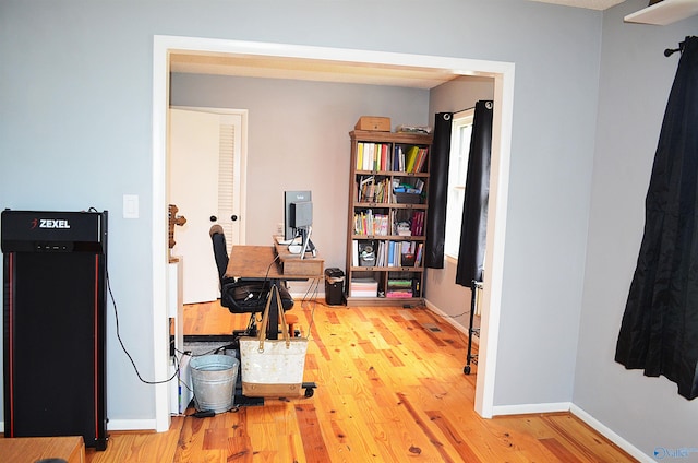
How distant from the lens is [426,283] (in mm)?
6219

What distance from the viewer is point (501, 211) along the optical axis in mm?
3217

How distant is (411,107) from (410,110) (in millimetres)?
39

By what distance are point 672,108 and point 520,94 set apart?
82 centimetres

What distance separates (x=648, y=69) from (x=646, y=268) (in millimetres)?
1016

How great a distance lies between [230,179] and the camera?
603 centimetres

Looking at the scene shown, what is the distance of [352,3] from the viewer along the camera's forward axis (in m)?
2.95

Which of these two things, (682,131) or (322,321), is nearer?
(682,131)

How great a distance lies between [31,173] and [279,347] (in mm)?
1636

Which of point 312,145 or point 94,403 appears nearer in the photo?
point 94,403

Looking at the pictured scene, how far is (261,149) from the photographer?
604 centimetres

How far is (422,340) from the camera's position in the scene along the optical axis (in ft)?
16.1

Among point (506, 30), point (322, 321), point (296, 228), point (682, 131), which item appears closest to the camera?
point (682, 131)

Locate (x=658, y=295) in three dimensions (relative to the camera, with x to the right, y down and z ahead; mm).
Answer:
(1452, 300, 2639)

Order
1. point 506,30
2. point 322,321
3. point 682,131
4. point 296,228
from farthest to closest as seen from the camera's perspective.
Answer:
1. point 322,321
2. point 296,228
3. point 506,30
4. point 682,131

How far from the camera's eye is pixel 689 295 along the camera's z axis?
8.12 feet

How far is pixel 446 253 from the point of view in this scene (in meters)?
5.77

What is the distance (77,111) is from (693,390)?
10.3 feet

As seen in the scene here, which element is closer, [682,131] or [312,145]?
[682,131]

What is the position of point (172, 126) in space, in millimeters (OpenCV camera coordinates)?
(-1746, -1043, 5570)

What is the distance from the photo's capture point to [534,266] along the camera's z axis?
10.9ft

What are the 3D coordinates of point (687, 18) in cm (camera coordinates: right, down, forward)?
(156, -98, 259)

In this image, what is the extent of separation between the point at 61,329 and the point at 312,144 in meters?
3.84
